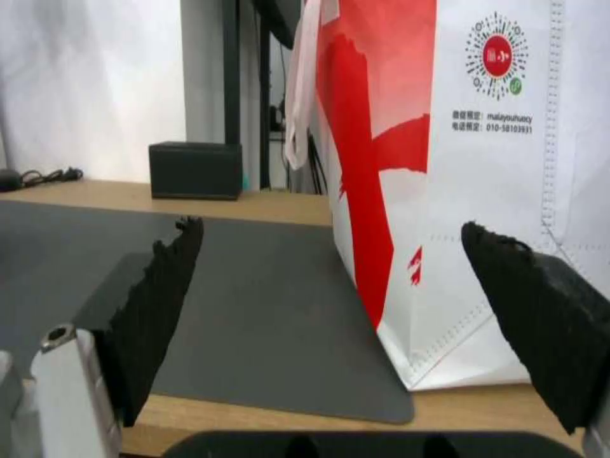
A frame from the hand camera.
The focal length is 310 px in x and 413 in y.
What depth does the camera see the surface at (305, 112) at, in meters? Roughly 0.301 m.
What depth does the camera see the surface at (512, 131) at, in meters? Roughly 0.216 m.
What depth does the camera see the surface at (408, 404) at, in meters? Roughly 0.230 m.
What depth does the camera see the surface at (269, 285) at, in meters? Roughly 0.387 m.
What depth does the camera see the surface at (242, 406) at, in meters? Roughly 0.228 m.
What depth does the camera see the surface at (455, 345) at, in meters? Roughly 0.231 m.
